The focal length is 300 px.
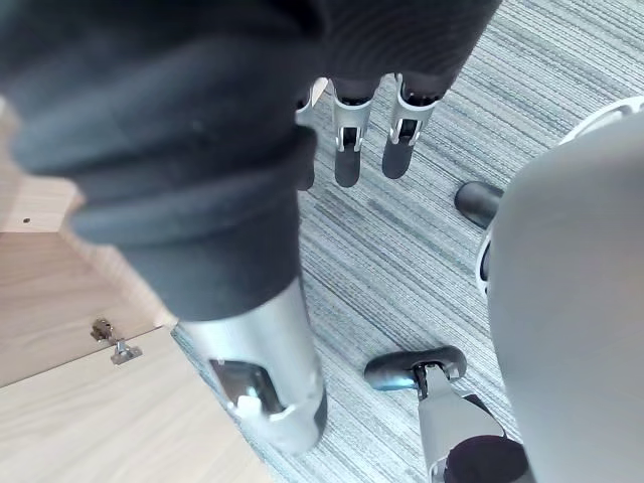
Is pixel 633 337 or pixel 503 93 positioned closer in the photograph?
pixel 633 337

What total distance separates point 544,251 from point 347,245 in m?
0.496

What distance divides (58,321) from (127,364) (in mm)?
137

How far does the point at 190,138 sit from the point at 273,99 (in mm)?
15

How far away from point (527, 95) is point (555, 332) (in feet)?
1.818

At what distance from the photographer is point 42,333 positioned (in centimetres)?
49.6

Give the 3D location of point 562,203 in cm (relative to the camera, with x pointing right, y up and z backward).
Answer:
(8.5, 1.7, -10.3)

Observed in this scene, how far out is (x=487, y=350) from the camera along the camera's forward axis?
54.0cm

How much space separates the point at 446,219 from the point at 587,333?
19.01 inches

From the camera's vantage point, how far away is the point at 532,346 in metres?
0.112

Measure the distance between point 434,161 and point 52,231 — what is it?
0.834 metres

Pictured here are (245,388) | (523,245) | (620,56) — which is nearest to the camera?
(245,388)

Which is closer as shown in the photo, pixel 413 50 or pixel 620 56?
pixel 413 50

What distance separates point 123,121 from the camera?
0.041m

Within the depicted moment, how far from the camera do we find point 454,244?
54.5cm

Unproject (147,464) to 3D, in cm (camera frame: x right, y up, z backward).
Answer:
(-25.5, -32.8, -46.8)

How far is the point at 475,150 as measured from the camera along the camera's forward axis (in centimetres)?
52.5

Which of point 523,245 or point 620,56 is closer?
point 523,245

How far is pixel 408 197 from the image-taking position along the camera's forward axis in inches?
22.20

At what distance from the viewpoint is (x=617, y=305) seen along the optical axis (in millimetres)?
91

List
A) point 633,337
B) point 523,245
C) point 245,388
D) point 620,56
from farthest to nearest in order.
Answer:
1. point 620,56
2. point 523,245
3. point 633,337
4. point 245,388

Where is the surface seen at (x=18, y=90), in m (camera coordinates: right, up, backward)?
(-0.038, 0.021, -0.039)

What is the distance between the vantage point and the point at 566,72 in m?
0.476
